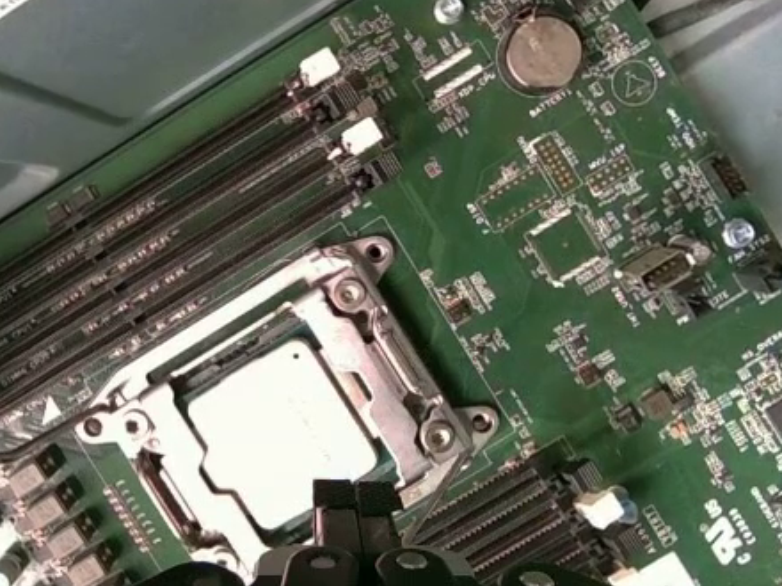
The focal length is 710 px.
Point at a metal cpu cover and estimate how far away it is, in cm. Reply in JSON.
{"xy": [276, 393], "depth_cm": 18.9}
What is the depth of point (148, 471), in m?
0.192
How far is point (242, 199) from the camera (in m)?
0.193
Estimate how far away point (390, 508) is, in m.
0.135
